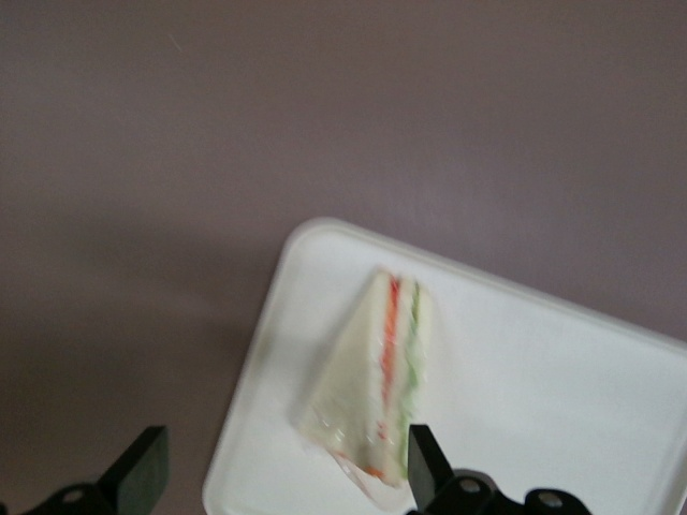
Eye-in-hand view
| distance from camera to point column 530, row 315 | 33.7 cm |
| true distance point column 47, row 329 to point column 399, row 469 | 29.7 cm |
| point column 519, row 456 range from camera | 34.2 cm |
| range to point column 87, row 353 | 32.4 cm |
| point column 298, row 64 depth estimate | 32.0 cm |
| point column 47, row 329 depth (from camera) | 32.1 cm |
| distance between point column 178, row 396 and point column 530, row 315 | 29.0 cm |
| sensor-to-point column 399, row 469 distance | 33.0 cm |
